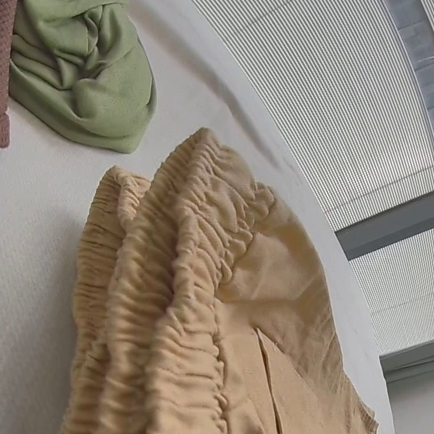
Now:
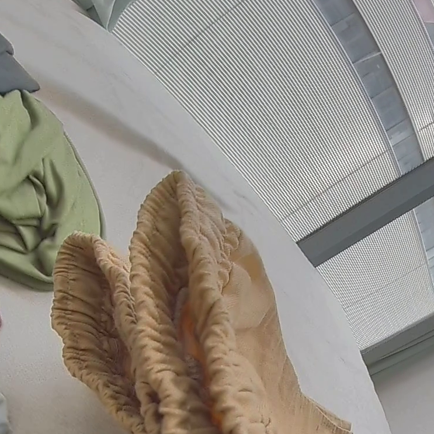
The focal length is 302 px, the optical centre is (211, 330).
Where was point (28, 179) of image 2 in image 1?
[82, 17]
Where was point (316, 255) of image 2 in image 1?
[349, 249]
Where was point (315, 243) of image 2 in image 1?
[348, 238]
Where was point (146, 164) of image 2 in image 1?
[202, 90]
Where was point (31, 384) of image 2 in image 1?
[22, 219]
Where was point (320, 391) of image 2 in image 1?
[343, 375]
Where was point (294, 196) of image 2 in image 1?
[336, 187]
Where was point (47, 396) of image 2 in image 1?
[38, 240]
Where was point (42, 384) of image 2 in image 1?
[37, 226]
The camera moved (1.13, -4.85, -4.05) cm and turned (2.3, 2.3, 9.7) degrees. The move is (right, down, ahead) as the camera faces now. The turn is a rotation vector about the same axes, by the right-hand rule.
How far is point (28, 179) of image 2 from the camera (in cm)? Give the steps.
Match in image 1: (82, 17)
Lens distortion: too large to triangulate
Depth by eye ≈ 13.9 cm
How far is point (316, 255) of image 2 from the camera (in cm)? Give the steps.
Match in image 1: (349, 249)
Lens distortion: too large to triangulate
Depth by eye ≈ 141.4 cm
